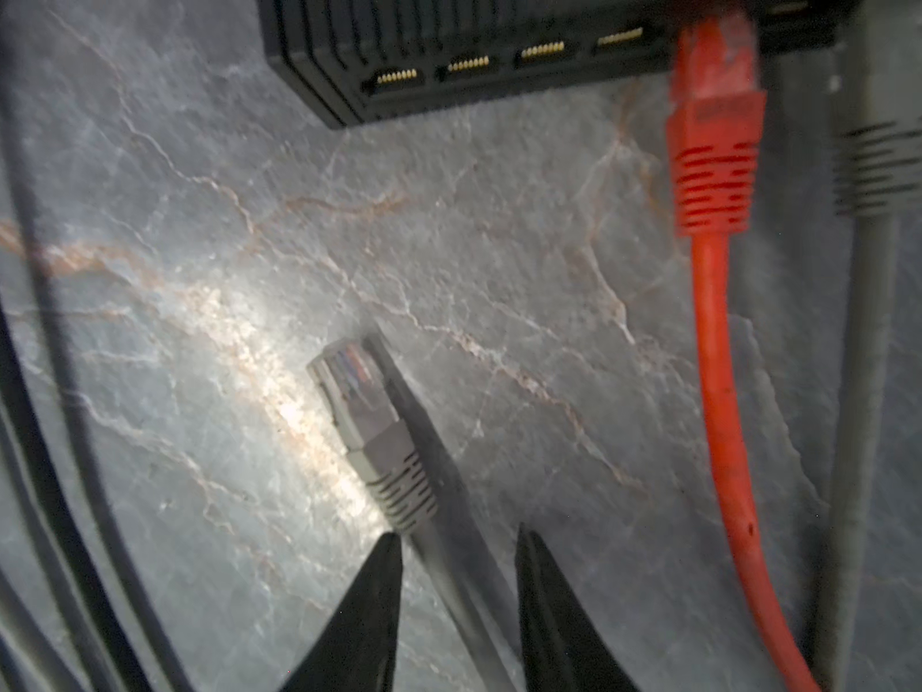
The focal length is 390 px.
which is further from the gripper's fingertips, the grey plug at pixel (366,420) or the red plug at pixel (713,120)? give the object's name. The red plug
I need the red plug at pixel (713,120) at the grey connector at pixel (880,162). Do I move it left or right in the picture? Right
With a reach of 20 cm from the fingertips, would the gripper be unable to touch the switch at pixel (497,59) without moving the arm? No
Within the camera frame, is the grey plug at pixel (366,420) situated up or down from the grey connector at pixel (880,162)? Down
